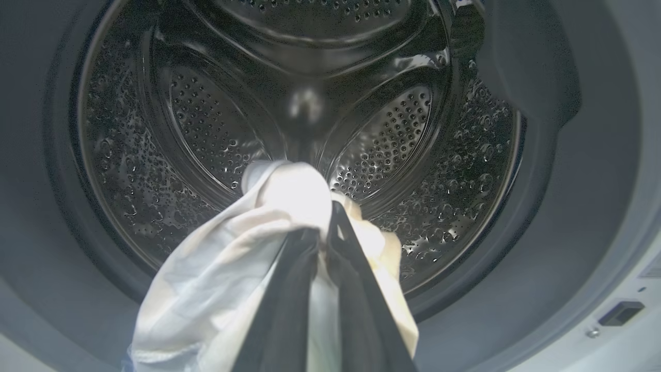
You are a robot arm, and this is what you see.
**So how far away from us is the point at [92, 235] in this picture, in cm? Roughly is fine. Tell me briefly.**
Along the camera's viewing axis, the point at [92, 235] is 19cm out.

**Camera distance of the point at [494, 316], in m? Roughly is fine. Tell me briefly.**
The depth of the point at [494, 316] is 0.17m.

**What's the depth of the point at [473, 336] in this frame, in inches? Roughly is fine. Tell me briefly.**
From where the picture was taken, the point at [473, 336] is about 7in away.

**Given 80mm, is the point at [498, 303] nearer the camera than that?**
nope

